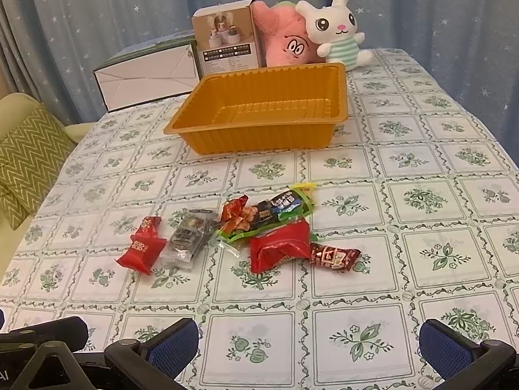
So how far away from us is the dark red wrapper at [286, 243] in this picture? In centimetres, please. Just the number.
32.8

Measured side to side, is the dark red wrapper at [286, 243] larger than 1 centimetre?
yes

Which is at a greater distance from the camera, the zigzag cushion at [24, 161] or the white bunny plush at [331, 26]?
zigzag cushion

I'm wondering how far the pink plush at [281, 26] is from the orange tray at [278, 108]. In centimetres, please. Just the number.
23.9

